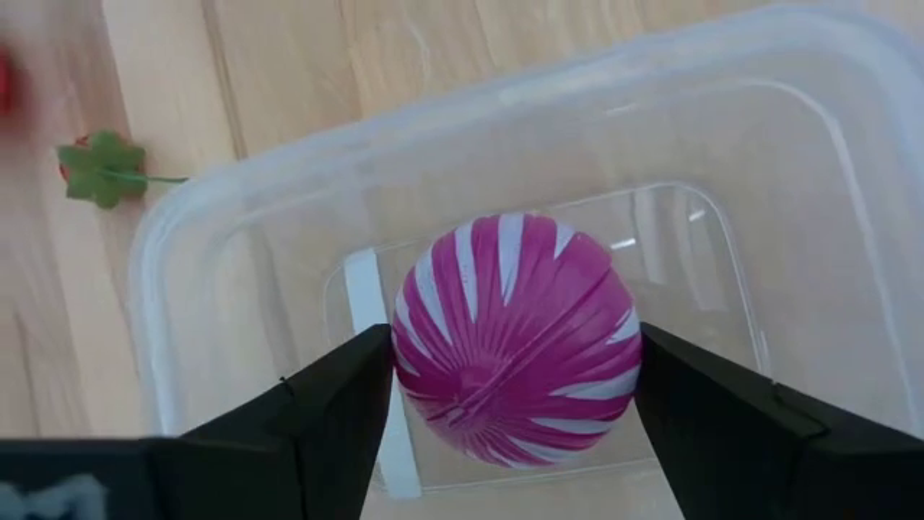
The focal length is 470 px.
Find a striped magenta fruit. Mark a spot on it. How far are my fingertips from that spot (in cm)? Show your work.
Where the fingertips would meet: pixel (508, 342), depth: about 10.9 cm
Striped magenta fruit: pixel (517, 338), depth: about 8.7 cm
Ahead = object depth - fingertip depth = 8.7 - 10.9 = -2.2 cm
Right of the fingertips: about -0.1 cm
Down from the fingertips: about -0.5 cm
Total distance = sqrt(ahead^2 + right^2 + down^2) = sqrt((-2.2)^2 + (-0.1)^2 + (-0.5)^2) = 2.3 cm
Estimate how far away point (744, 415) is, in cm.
6.6
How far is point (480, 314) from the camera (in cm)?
8.9
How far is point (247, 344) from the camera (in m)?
0.168
